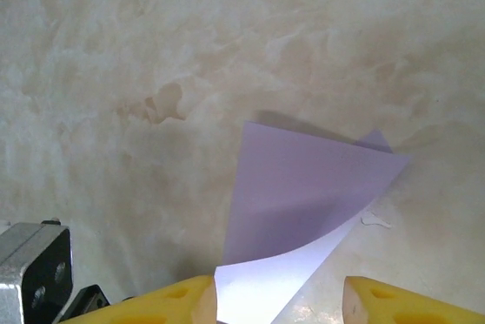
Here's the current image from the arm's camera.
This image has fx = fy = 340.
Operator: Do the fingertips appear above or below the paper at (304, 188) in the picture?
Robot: below
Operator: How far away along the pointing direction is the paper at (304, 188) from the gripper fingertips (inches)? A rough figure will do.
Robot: 3 inches
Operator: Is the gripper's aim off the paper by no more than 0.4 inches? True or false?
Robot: false
